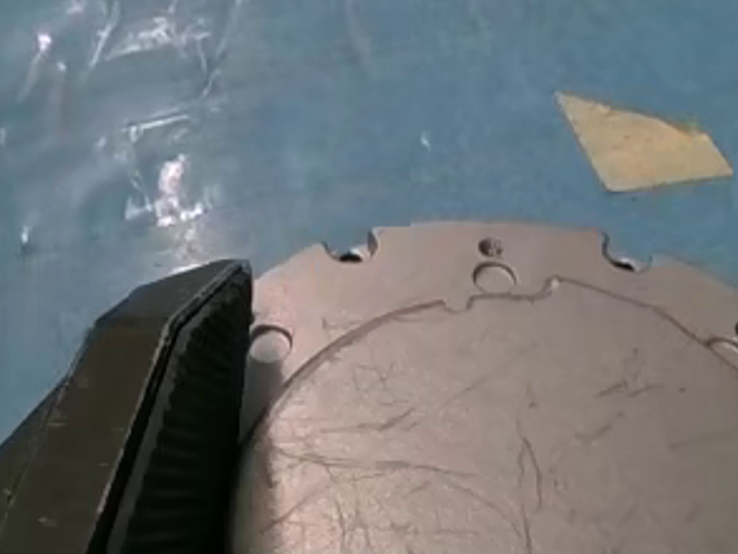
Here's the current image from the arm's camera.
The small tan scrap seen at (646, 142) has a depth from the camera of 19.1 cm.
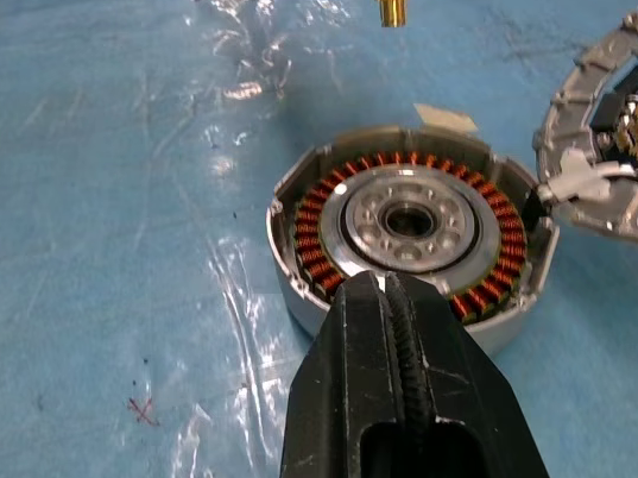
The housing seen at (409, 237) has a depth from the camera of 15.6 cm.
